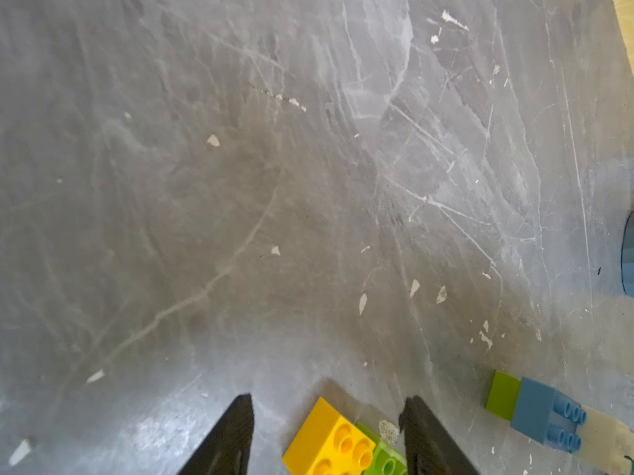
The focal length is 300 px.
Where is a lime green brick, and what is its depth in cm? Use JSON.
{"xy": [504, 383], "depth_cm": 24.0}
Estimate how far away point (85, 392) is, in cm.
10.0
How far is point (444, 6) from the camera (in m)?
0.190
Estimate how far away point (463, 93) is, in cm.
20.7
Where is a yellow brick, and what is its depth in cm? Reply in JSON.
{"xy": [328, 454], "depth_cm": 13.4}
